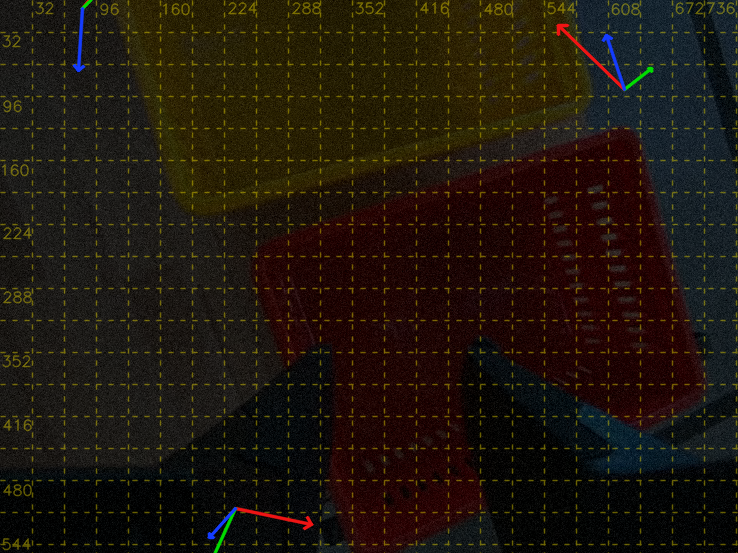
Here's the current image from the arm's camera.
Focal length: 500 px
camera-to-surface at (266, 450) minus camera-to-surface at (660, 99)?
approx. -1215 mm
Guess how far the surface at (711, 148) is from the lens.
approx. 1321 mm
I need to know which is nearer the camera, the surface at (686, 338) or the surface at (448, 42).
the surface at (686, 338)
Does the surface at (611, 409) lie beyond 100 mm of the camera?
yep
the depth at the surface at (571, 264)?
approx. 241 mm
